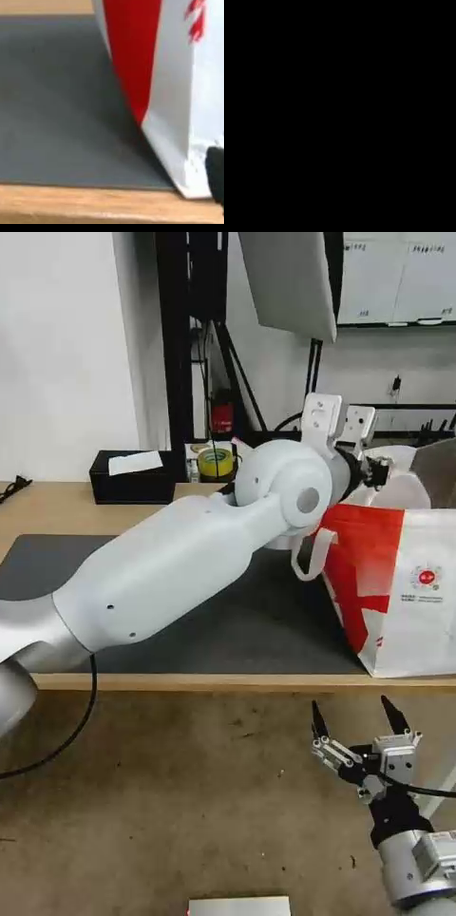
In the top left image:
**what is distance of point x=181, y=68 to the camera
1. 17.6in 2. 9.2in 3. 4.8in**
2.

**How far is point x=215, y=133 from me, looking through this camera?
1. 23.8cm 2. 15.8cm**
1.

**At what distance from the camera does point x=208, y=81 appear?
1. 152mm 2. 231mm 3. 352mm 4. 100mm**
2.

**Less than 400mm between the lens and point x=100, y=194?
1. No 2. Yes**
2.

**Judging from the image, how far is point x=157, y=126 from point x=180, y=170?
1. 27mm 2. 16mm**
1.

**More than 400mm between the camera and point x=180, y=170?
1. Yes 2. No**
2.

